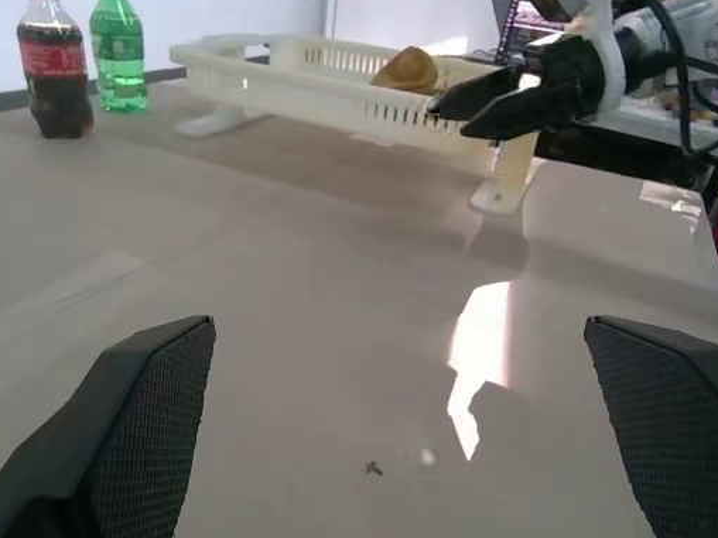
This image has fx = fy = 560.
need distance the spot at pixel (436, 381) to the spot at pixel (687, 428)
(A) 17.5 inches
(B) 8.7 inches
B
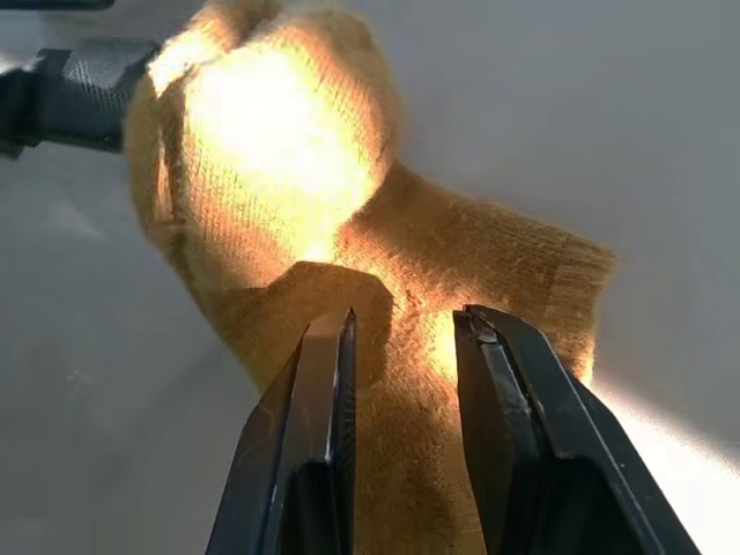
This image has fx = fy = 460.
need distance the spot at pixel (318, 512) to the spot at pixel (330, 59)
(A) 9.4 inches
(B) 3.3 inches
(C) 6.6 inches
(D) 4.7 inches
B
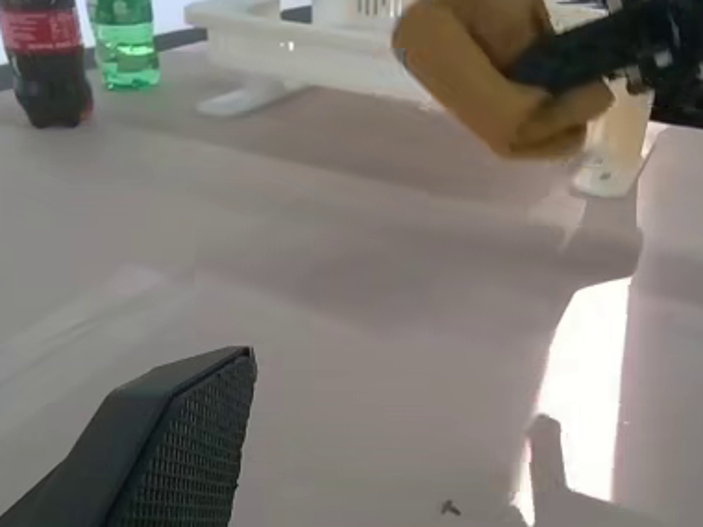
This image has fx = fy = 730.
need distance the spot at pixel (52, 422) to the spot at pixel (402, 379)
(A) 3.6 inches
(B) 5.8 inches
B
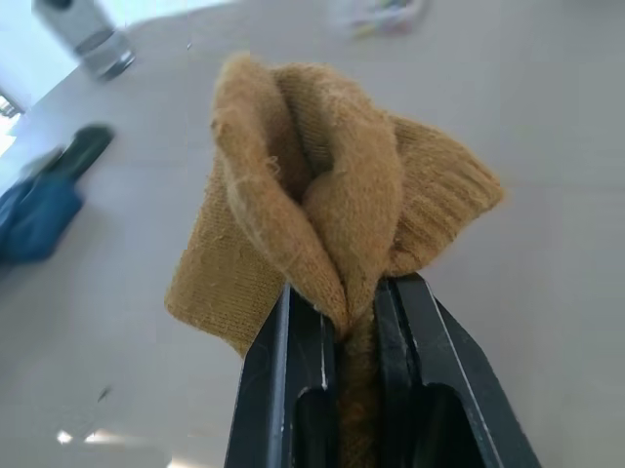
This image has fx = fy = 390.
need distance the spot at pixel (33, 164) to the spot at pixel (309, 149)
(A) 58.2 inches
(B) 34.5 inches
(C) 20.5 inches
C
